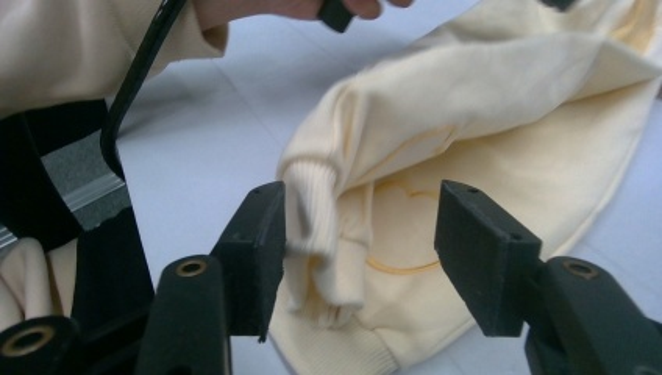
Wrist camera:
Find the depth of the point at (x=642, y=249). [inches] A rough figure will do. 7
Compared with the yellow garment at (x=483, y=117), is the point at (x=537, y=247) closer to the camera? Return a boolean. true
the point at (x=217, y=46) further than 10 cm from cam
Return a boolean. true
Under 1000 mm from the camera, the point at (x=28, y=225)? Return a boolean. true
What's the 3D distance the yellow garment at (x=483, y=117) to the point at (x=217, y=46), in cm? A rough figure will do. 21
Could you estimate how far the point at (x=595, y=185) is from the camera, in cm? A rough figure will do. 19
